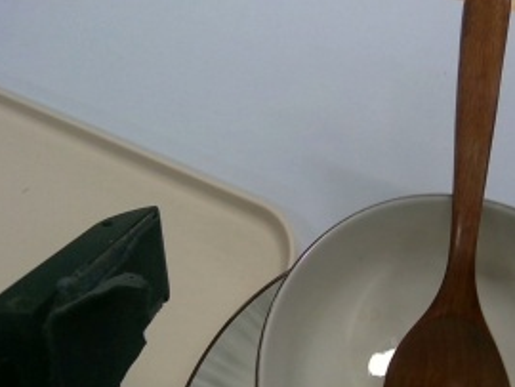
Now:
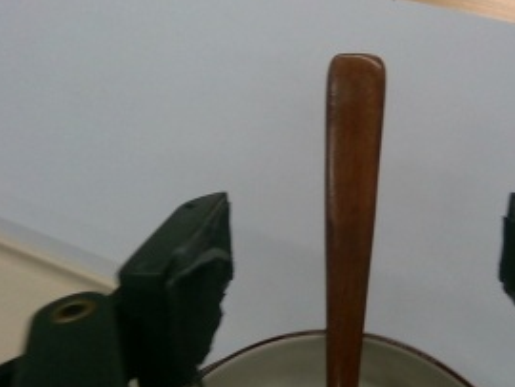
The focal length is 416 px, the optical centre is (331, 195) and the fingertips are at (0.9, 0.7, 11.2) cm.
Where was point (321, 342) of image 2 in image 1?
[444, 203]
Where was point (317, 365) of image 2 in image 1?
[437, 228]
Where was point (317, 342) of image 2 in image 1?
[440, 204]
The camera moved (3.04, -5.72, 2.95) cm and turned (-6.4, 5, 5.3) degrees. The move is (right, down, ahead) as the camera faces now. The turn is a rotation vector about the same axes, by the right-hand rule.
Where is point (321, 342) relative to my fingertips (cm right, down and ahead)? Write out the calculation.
Same point in image 1: (444, 203)
Lens distortion: small
Without the rotation = (444, 203) rotated by (6.4, -5, -5.3) degrees = (404, 148)
Disparity in y = 148 - 342 = -194 px
Pixels from centre = 148 - 195 = -47 px
Depth = (focal length · move down - pixels from centre · move ahead) / disparity = (416 · (-5.72) - (-47) · 2.95) / (-194) = (-2379.52 - (-138.65)) / (-194) = -2240.87 / (-194) = 11.6 cm
Right of the camera = (x - centre x) · depth / focal length = (321 - 331) · 11.6 / 416 = -0.3 cm
Down from the camera = (y - centre y) · depth / focal length = (342 - 195) · 11.6 / 416 = 4.1 cm
Offset = (right, down, depth) - fingertips = (-0.3, 4.1, 11.6) - (0.9, 0.7, 11.2) = (-1.2, 3.4, 0.4) cm
Is that point where the fingertips would close? no
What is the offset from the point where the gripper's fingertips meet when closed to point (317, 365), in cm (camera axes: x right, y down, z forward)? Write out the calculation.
Same point in image 1: (437, 228)
Lens distortion: small
Without the rotation = (437, 228) rotated by (6.4, -5, -5.3) degrees = (399, 173)
Disparity in y = 173 - 365 = -192 px
Pixels from centre = 173 - 195 = -22 px
Depth = (focal length · move down - pixels from centre · move ahead) / disparity = (416 · (-5.72) - (-22) · 2.95) / (-192) = (-2379.52 - (-64.9)) / (-192) = -2314.62 / (-192) = 12.1 cm
Right of the camera = (x - centre x) · depth / focal length = (317 - 331) · 12.1 / 416 = -0.4 cm
Down from the camera = (y - centre y) · depth / focal length = (365 - 195) · 12.1 / 416 = 4.9 cm
Offset = (right, down, depth) - fingertips = (-0.4, 4.9, 12.1) - (0.9, 0.7, 11.2) = (-1.3, 4.2, 0.9) cm
Is that point where the fingertips would close? no
